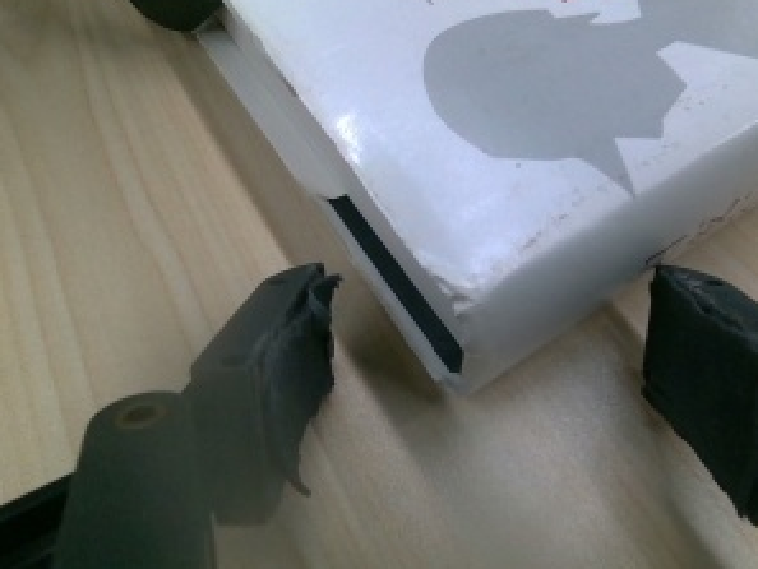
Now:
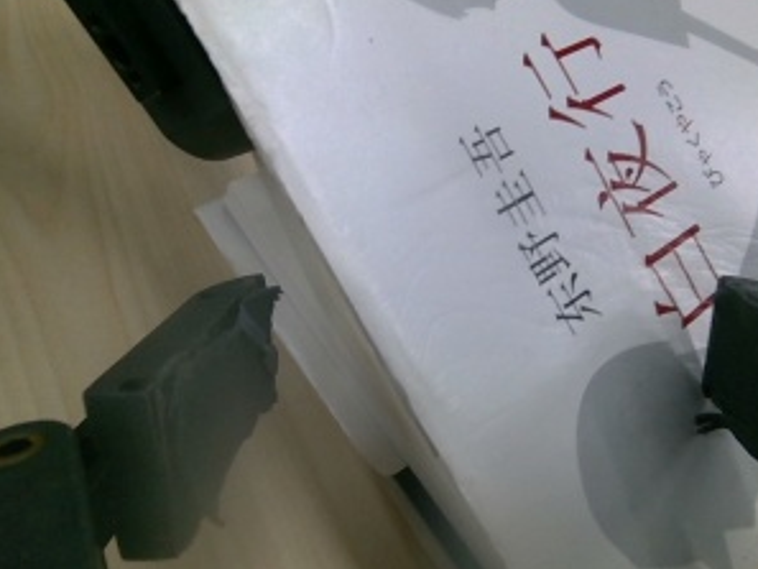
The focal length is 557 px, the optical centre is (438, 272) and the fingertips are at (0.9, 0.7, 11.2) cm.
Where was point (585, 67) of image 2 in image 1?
out of view
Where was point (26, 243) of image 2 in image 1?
[13, 79]
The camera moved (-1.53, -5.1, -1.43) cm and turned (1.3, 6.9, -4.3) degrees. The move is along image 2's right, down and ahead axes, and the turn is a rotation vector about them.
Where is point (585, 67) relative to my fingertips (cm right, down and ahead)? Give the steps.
In image 1: out of view, so can't triangulate
Estimated depth ≈ 10.5 cm
Right of the camera = (x − centre x) × depth ÷ focal length = (585 − 438) × 10.5 ÷ 557 = 2.8 cm
Down from the camera = (y − centre y) × depth ÷ focal length = (67 − 272) × 10.5 ÷ 557 = -3.9 cm
From the fingertips = (right, down, depth) − fingertips = (2.8, -3.9, 10.5) − (0.9, 0.7, 11.2) = (1.9, -4.6, -0.7) cm
If I closed now, would that point be between the fingertips? no
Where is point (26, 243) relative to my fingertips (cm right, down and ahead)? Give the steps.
In image 1: (13, 79)
Lens distortion: small
Without the rotation = (13, 79) rotated by (-1.3, -6.9, 4.3) degrees = (-82, 36)
Shift in y = 36 − 243 = -207 px
Pixels from centre = 36 − 272 = -236 px
Depth = (focal length × move down − pixels from centre × move ahead) ÷ shift = (557 × (-5.1) − (-236) × (-1.43)) ÷ (-207) = (-2840.7 − 337.48) ÷ (-207) = -3178.18 ÷ (-207) = 15.4 cm
Right of the camera = (x − centre x) × depth ÷ focal length = (26 − 438) × 15.4 ÷ 557 = -11.4 cm
Down from the camera = (y − centre y) × depth ÷ focal length = (243 − 272) × 15.4 ÷ 557 = -0.8 cm
From the fingertips = (right, down, depth) − fingertips = (-11.4, -0.8, 15.4) − (0.9, 0.7, 11.2) = (-12.3, -1.5, 4.2) cm
If I closed now, would that point be between the fingertips? no
